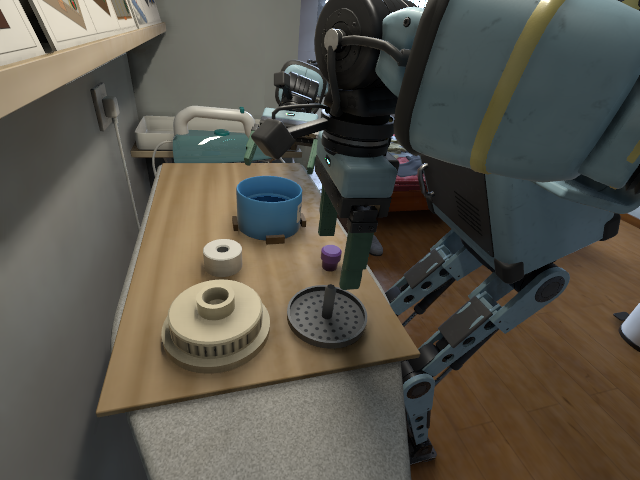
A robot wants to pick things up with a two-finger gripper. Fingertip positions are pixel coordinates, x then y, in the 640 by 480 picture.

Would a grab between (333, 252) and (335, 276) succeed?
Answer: Yes

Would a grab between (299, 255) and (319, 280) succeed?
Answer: No

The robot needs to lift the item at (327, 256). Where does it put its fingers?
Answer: [[312, 261], [346, 266]]

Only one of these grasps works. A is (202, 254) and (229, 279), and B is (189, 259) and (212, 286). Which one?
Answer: A

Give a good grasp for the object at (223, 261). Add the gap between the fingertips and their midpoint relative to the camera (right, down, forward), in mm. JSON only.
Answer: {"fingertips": [[197, 264], [248, 261]], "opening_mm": 75, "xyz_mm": [-147, 35, 518]}

